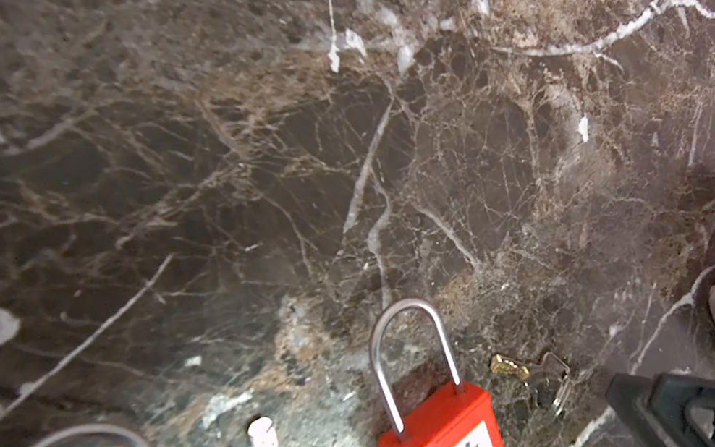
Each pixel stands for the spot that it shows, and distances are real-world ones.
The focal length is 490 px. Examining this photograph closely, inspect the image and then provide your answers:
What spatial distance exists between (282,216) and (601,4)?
0.187 m

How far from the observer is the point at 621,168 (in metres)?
0.236

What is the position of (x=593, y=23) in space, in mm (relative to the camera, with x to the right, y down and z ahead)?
(114, -91, 224)

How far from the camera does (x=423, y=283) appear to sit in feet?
0.583

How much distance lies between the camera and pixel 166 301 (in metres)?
0.139

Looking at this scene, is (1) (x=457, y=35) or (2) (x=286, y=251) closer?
(2) (x=286, y=251)

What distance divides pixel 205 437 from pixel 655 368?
247mm

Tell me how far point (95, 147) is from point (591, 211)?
19.8 centimetres

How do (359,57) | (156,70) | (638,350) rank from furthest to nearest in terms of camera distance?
(638,350) > (359,57) > (156,70)

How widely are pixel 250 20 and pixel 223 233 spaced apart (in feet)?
0.183

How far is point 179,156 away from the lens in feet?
0.464

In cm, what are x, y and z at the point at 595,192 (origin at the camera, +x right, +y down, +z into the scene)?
(11.9, -1.5, 22.6)

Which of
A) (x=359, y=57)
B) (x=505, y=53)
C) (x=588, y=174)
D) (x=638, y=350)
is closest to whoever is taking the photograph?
(x=359, y=57)

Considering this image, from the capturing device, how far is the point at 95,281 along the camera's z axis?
0.133 meters

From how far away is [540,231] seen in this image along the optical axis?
0.678ft

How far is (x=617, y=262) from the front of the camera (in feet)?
0.772

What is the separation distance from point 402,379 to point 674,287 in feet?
0.663

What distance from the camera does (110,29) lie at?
0.135 meters

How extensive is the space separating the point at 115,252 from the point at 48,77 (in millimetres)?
39

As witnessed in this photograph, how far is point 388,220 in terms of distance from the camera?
17.0cm

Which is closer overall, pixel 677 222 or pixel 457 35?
pixel 457 35

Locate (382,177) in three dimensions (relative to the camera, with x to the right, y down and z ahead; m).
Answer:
(0.009, -0.014, 0.169)

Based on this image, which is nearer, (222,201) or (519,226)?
(222,201)
